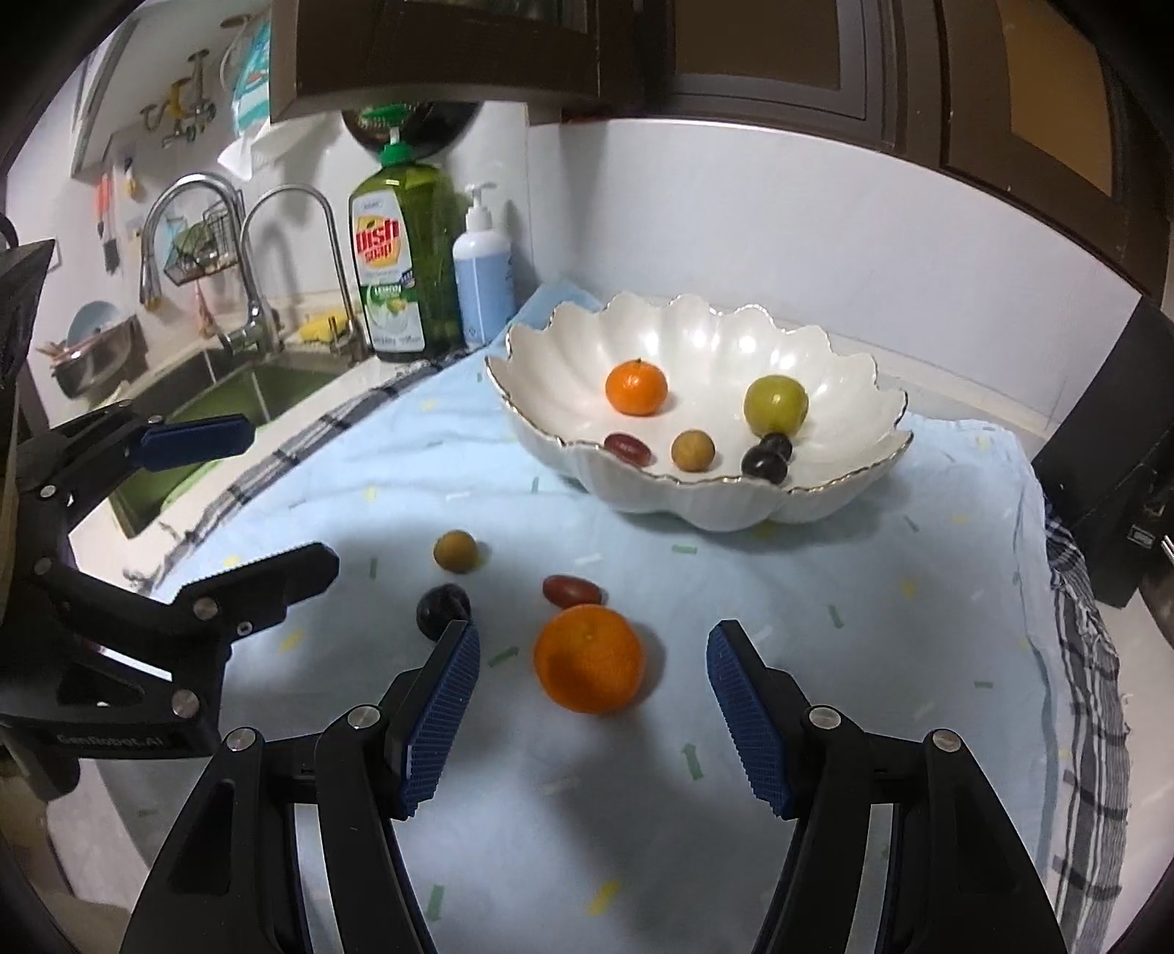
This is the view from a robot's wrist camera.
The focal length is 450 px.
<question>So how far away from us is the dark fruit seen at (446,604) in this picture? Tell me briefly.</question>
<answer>Along the camera's viewing axis, the dark fruit seen at (446,604) is 19.2 cm out.</answer>
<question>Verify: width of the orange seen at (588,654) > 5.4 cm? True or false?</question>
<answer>False.</answer>
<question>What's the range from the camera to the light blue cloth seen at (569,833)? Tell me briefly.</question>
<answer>In camera coordinates, the light blue cloth seen at (569,833) has a depth of 13.4 cm.</answer>
